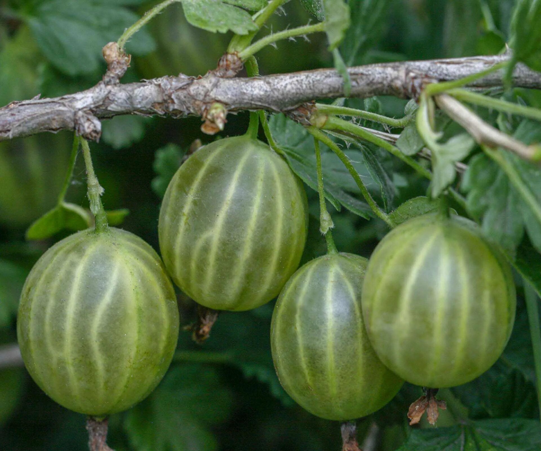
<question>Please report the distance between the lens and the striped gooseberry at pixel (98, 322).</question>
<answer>Around 10.6 cm.</answer>
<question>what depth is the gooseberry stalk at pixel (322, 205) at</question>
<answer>Its depth is about 11.4 cm.</answer>
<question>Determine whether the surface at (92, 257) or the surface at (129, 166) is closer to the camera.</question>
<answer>the surface at (92, 257)</answer>
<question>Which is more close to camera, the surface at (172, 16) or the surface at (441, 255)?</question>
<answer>Looks like the surface at (441, 255).</answer>
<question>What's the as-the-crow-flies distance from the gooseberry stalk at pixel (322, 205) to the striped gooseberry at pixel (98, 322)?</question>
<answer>Roughly 3.2 cm.</answer>
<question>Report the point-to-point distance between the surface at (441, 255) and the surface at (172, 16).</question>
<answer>roughly 8.2 cm</answer>
